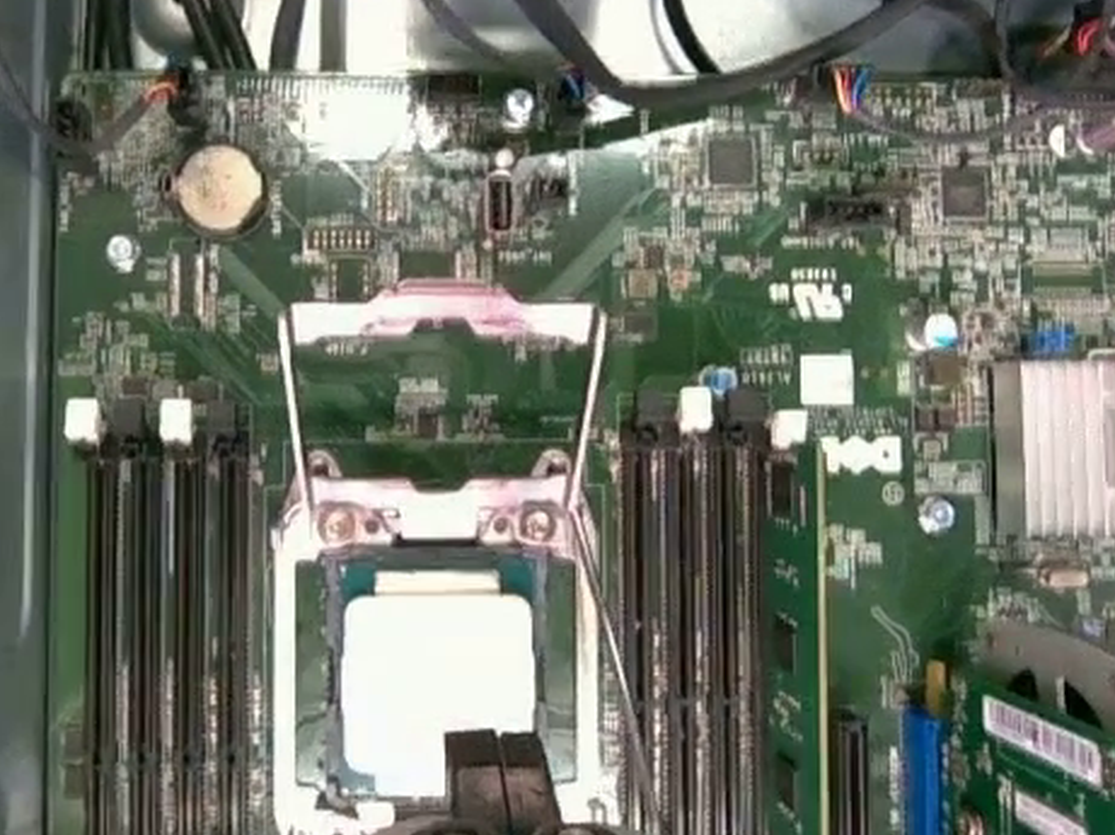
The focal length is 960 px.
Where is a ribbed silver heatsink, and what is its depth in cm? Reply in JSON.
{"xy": [1099, 439], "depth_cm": 22.3}
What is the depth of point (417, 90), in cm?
23.2
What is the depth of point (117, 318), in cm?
22.7
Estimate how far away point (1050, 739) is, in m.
0.180
